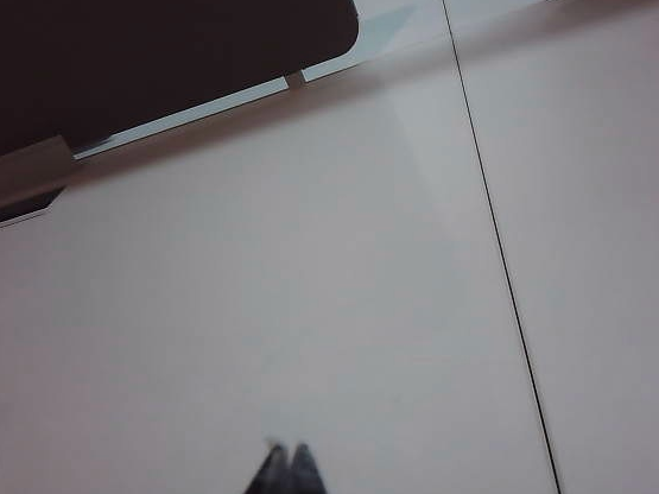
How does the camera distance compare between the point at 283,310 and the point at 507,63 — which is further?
the point at 507,63

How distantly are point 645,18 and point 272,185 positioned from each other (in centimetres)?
37.1

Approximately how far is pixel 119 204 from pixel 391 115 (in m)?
0.316

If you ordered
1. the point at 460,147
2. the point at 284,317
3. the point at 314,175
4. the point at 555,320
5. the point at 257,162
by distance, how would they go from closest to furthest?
the point at 555,320 → the point at 284,317 → the point at 460,147 → the point at 314,175 → the point at 257,162

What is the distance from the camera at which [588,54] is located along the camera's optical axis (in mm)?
469

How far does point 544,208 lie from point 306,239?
0.556ft

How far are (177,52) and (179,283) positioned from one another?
1.181 ft

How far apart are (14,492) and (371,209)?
285 millimetres

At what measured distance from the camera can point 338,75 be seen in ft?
2.208

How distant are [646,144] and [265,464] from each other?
30.2 centimetres

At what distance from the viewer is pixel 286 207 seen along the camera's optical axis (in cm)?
45.8

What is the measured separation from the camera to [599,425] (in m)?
0.218

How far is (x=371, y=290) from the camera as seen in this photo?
1.099ft

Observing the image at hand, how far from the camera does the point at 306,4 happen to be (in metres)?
0.614

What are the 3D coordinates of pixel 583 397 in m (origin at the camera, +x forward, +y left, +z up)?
(0.230, -0.108, -0.064)

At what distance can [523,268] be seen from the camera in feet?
0.989

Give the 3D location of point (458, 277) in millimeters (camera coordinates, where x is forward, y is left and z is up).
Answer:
(315, -76, -18)

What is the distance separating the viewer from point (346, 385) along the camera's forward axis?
0.284 meters

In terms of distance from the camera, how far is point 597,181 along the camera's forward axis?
13.20 inches

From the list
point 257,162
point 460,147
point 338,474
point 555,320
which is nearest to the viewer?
point 338,474

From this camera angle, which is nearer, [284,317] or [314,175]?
[284,317]

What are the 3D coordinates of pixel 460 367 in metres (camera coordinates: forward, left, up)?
(0.266, -0.064, -0.059)
